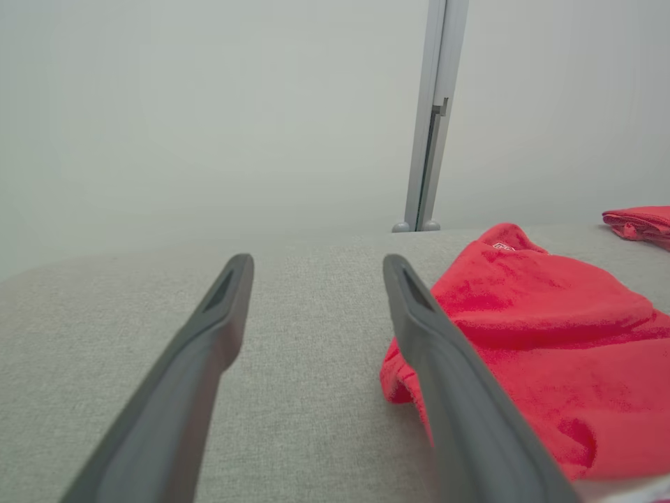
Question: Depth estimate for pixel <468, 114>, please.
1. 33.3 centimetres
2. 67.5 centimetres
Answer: 2

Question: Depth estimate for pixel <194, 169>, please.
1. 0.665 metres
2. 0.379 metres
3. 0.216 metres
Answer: 1

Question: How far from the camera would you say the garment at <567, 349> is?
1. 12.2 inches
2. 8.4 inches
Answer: 2

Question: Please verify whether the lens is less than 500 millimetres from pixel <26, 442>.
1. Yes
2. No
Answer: 1

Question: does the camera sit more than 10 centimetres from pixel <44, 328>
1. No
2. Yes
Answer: 2

